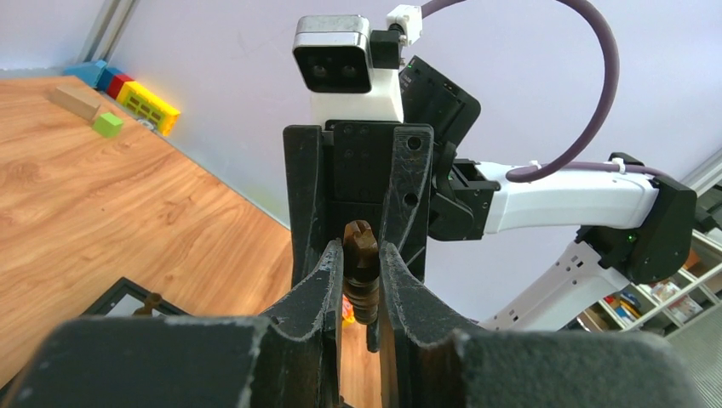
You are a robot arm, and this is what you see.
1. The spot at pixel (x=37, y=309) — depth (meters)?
0.311 m
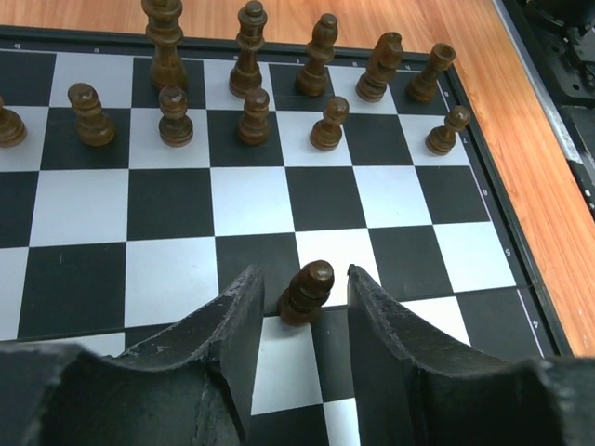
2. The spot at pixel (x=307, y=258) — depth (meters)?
0.178 m
